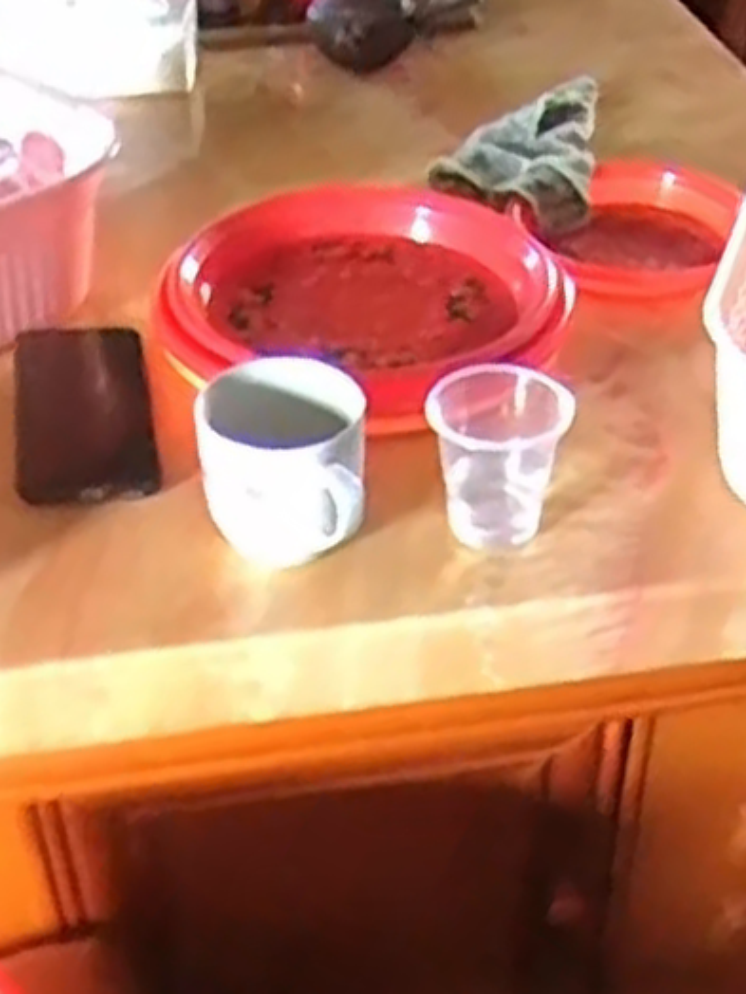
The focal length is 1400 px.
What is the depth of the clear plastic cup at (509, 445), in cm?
68.3
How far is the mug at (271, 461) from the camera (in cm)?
66.7
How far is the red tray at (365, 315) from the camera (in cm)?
82.6
